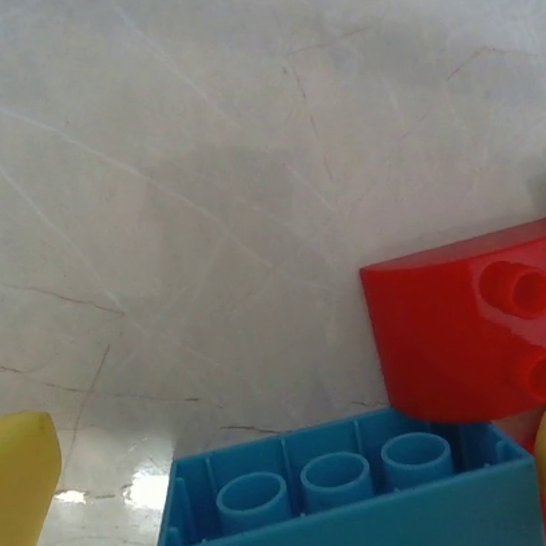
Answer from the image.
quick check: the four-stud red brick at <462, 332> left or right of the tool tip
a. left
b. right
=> b
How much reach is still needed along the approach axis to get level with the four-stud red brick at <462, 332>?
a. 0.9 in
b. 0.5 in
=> b
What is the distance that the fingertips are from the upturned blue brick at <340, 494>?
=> 0.5 in
